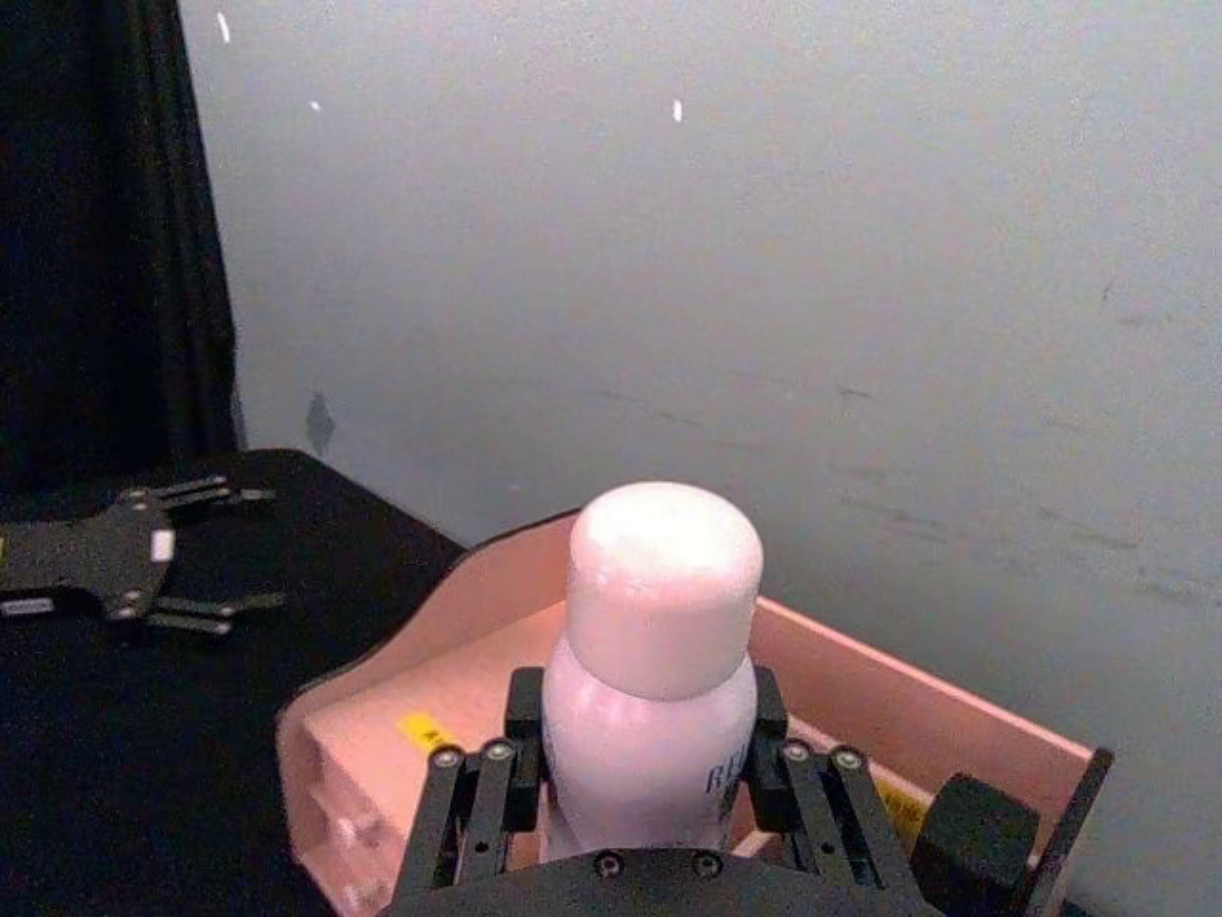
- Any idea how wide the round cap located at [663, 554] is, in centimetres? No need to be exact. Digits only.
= 3
